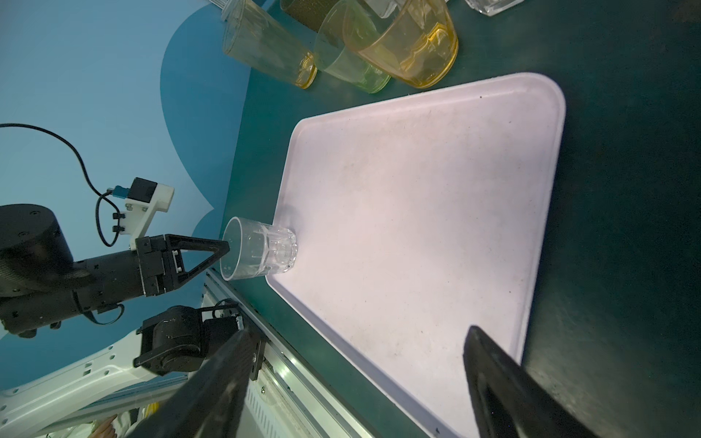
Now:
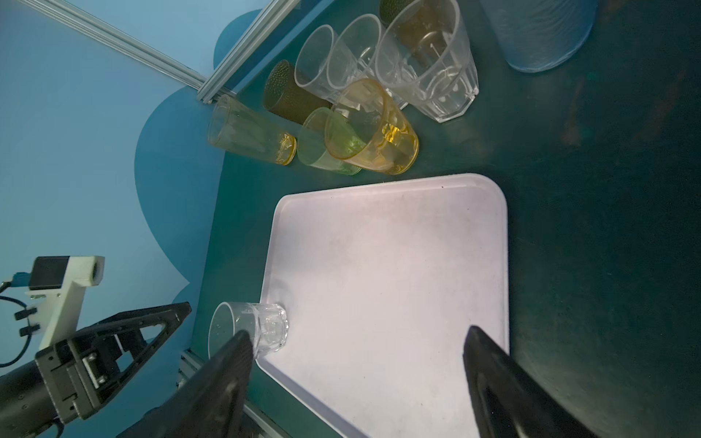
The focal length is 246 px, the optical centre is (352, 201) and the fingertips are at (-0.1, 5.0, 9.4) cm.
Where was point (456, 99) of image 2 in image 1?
out of view
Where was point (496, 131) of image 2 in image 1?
[568, 16]
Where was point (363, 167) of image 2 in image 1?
[387, 73]
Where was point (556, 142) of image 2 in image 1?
[662, 20]
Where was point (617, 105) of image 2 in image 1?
out of view
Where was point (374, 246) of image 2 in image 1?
[390, 170]
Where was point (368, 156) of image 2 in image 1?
[396, 57]
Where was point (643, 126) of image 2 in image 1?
out of view
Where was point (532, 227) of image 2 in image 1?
[595, 141]
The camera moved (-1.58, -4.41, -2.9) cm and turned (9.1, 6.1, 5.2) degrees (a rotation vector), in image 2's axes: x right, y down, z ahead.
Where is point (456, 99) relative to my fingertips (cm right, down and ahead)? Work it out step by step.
Match in image 1: out of view, so can't triangulate
Depth by eye: about 24.8 cm
Right of the camera: about 10.5 cm
Down from the camera: about -9.6 cm
Offset = (right, down, depth) - fingertips = (10.5, -9.6, 24.8) - (-0.1, 5.0, 9.4) = (10.6, -14.6, 15.4) cm
Would the fingertips close on that exact spot? no
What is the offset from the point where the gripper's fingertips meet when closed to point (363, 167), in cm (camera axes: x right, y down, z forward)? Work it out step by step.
Match in image 1: (387, 73)
Lens distortion: small, but non-square pixels can throw off triangulation
Depth by eye: about 27.8 cm
Right of the camera: about 1.2 cm
Down from the camera: about -3.6 cm
Offset = (right, down, depth) - fingertips = (1.2, -3.6, 27.8) - (-0.1, 5.0, 9.4) = (1.3, -8.6, 18.4) cm
Would the fingertips close on that exact spot? no
